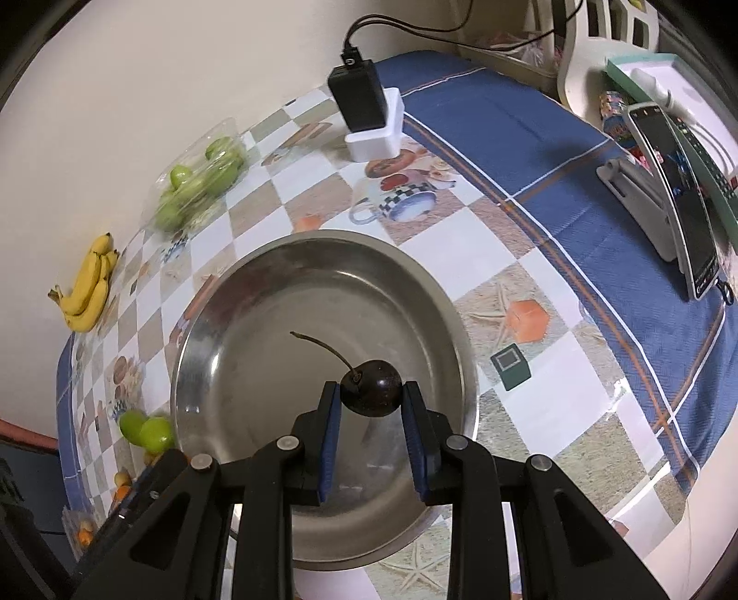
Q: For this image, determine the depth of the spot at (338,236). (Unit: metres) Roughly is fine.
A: approximately 0.19 metres
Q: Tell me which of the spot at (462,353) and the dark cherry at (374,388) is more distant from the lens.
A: the spot at (462,353)
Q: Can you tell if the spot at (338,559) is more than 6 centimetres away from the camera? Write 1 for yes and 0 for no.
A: 1
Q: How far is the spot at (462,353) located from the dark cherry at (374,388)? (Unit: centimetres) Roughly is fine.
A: approximately 5 centimetres
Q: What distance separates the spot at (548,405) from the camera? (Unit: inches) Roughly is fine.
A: approximately 6 inches
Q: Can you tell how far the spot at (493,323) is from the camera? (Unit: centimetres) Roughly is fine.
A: approximately 17 centimetres
